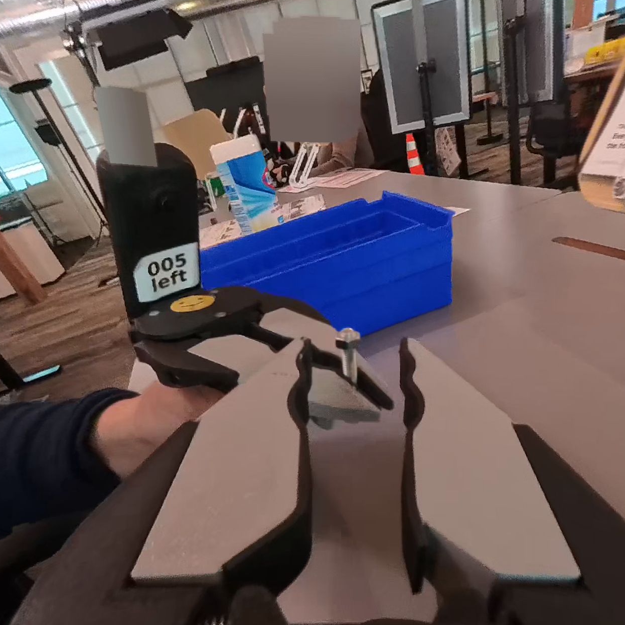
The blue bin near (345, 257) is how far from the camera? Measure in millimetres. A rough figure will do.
405 mm
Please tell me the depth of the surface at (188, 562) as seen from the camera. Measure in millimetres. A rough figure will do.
61 mm
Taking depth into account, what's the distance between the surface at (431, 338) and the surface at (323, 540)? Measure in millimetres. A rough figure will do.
239 mm
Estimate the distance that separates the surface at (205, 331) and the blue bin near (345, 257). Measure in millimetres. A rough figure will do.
210 mm
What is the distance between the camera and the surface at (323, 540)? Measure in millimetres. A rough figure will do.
234 mm
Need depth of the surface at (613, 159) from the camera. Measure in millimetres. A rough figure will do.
309 mm
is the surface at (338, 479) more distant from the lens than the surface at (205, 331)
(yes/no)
yes
